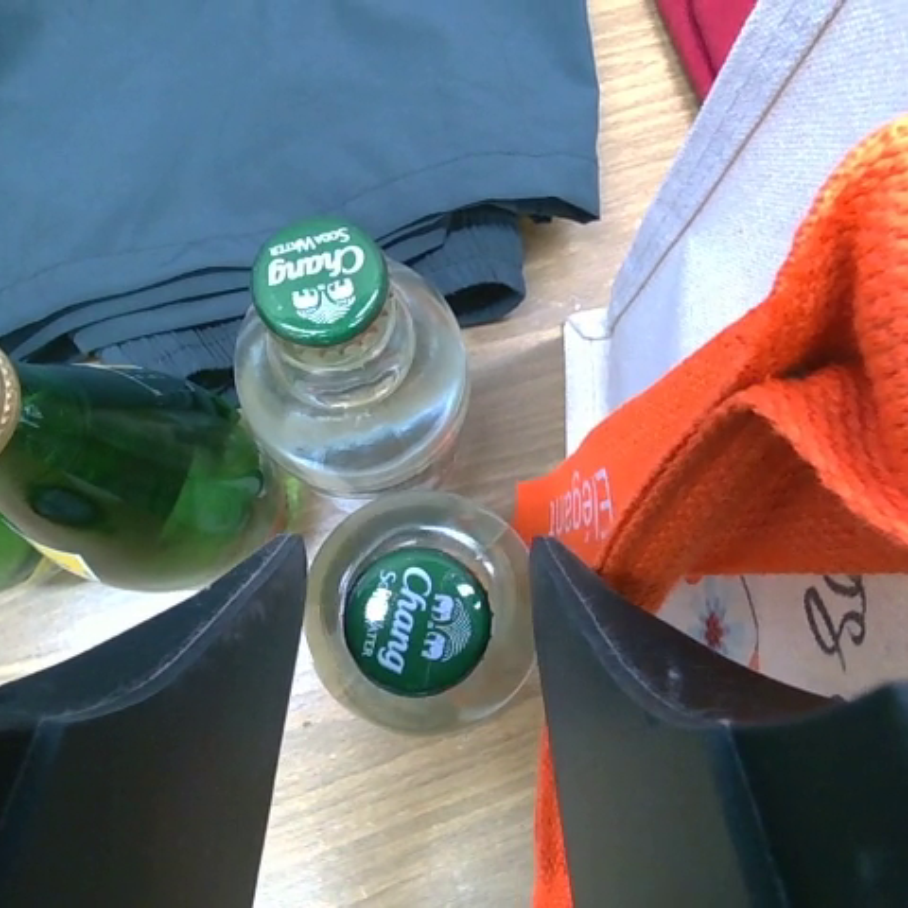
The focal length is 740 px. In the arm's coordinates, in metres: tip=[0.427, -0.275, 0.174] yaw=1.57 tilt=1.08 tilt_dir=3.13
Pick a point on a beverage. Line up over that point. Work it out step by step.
Beverage: pixel (415, 613)
Spot straight below the gripper: (415, 556)
Error right in the image ~ 0.000 m
Error up in the image ~ -0.012 m
Image right, in the arm's axes = (cos(yaw), sin(yaw)) = (cos(1.57), sin(1.57)) = (0.001, 1.000)
Image up, in the arm's axes = (-sin(yaw), cos(yaw)) = (-1.000, 0.001)
Move = error right * image right + error up * image up = 0.000 * (0.001, 1.000) + (-0.012) * (-1.000, 0.001) = (0.012, 0.000) m
New position = tip + move = (0.427, -0.275) + (0.012, 0.000) = (0.439, -0.275) m
Length of the move = sqrt(0.012**2 + 0.000**2) = 0.012 m
Lined up to begin with (within 0.02 m)? 0.012 < 0.02, so yes
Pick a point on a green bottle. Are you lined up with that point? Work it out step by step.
Green bottle: pixel (67, 475)
Spot straight below the gripper: (415, 556)
Error right in the image ~ -0.076 m
Error up in the image ~ 0.018 m
Image right, in the arm's axes = (cos(yaw), sin(yaw)) = (cos(1.57), sin(1.57)) = (0.001, 1.000)
Image up, in the arm's axes = (-sin(yaw), cos(yaw)) = (-1.000, 0.001)
Move = error right * image right + error up * image up = -0.076 * (0.001, 1.000) + 0.018 * (-1.000, 0.001) = (-0.018, -0.076) m
New position = tip + move = (0.427, -0.275) + (-0.018, -0.076) = (0.409, -0.351) m
Length of the move = sqrt((-0.018)**2 + (-0.076)**2) = 0.078 m
Lined up (within 0.02 m)? 0.078 >= 0.02, so no
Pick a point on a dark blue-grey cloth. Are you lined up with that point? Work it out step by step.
Dark blue-grey cloth: pixel (256, 133)
Spot straight below the gripper: (415, 556)
Error right in the image ~ -0.068 m
Error up in the image ~ 0.181 m
Image right, in the arm's axes = (cos(yaw), sin(yaw)) = (cos(1.57), sin(1.57)) = (0.001, 1.000)
Image up, in the arm's axes = (-sin(yaw), cos(yaw)) = (-1.000, 0.001)
Move = error right * image right + error up * image up = -0.068 * (0.001, 1.000) + 0.181 * (-1.000, 0.001) = (-0.181, -0.068) m
New position = tip + move = (0.427, -0.275) + (-0.181, -0.068) = (0.246, -0.343) m
Length of the move = sqrt((-0.181)**2 + (-0.068)**2) = 0.193 m
Lined up (within 0.02 m)? 0.193 >= 0.02, so no
